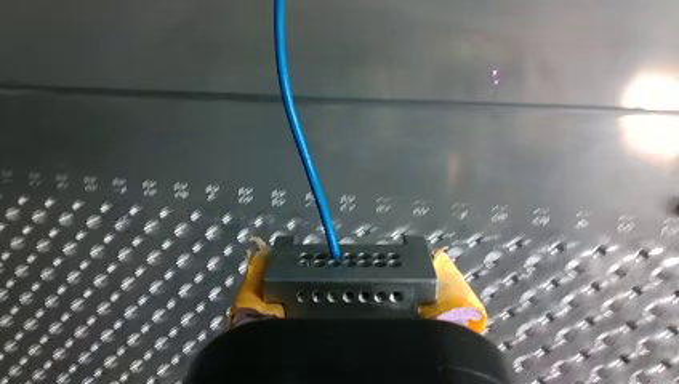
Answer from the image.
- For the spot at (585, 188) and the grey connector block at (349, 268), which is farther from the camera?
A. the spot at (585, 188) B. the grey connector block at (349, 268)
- A
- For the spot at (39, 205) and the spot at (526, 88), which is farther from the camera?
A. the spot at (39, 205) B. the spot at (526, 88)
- A
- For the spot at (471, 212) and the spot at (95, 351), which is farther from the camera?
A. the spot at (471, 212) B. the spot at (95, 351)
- B
